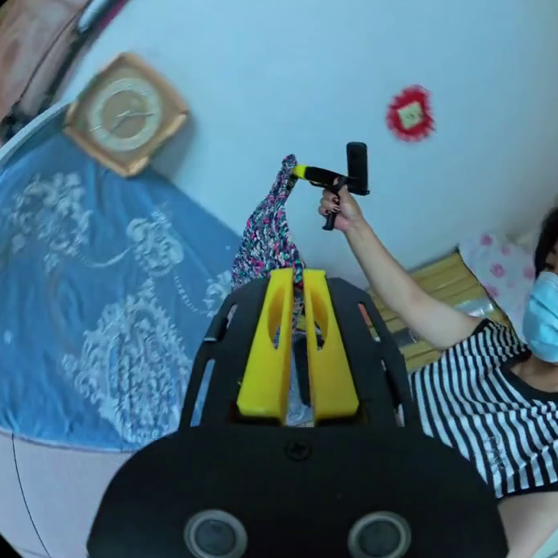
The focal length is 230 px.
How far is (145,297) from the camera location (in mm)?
862

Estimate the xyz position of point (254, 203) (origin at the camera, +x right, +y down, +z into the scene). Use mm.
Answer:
(-164, -485, 1406)

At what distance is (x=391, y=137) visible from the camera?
1.063 meters

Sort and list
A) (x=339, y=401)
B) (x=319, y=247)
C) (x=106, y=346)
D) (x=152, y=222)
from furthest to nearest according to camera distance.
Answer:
(x=319, y=247)
(x=152, y=222)
(x=106, y=346)
(x=339, y=401)

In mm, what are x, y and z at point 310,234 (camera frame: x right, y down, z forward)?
(242, -339, 1694)

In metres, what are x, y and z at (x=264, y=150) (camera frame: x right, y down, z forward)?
(-0.092, -0.690, 1.108)

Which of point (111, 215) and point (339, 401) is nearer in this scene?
point (339, 401)

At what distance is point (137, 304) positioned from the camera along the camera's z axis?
0.815 metres

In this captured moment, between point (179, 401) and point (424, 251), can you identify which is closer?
point (179, 401)

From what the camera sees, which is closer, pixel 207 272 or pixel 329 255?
pixel 207 272

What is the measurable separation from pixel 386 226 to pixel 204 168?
56.92 inches

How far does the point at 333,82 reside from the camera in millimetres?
806

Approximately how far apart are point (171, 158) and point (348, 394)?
4.467 feet

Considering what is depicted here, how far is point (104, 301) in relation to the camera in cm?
70.1

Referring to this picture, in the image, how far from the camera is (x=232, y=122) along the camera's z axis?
95.4cm

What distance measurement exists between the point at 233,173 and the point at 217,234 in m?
0.400

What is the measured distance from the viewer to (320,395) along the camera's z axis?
0.065m

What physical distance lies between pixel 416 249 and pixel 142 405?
8.201ft

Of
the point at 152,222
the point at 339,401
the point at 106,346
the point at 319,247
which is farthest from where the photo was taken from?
the point at 319,247

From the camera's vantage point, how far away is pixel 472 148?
3.455ft

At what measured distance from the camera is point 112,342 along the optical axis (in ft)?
2.209

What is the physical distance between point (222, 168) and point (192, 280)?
636mm

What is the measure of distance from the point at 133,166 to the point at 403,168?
158.8 cm
